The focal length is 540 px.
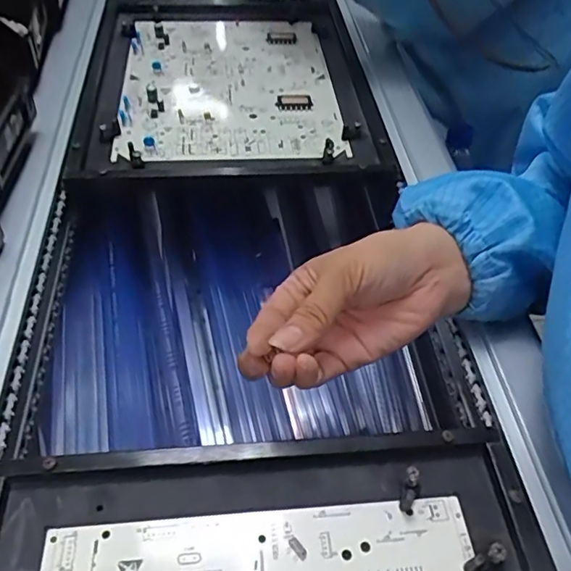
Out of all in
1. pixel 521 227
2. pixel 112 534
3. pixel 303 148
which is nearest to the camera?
pixel 112 534

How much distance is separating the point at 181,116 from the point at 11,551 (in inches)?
14.94

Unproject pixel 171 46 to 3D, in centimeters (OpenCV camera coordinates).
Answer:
(-12.1, -25.4, 57.8)

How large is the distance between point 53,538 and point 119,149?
0.323 m

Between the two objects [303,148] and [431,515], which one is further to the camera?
[303,148]

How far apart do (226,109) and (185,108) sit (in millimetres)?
39

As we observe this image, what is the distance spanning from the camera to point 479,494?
11.34 inches

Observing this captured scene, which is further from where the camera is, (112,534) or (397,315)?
(397,315)

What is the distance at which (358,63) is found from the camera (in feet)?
1.929

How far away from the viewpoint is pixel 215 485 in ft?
0.947

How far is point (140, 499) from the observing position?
282 millimetres

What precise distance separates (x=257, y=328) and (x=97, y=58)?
0.336m

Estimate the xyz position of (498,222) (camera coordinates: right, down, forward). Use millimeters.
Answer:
(126, -37, 320)

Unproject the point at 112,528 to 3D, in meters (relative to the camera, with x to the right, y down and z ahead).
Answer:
(-0.086, 0.121, 0.271)

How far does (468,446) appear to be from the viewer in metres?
0.300

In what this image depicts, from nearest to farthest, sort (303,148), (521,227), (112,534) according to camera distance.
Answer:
1. (112,534)
2. (521,227)
3. (303,148)

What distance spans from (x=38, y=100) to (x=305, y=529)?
0.461 metres

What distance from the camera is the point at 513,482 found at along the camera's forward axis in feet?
0.948

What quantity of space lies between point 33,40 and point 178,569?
1.604ft

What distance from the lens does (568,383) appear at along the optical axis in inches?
9.81

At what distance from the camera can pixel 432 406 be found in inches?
16.80

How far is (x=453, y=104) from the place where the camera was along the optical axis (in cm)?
71.3

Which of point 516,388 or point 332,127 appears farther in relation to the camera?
point 332,127
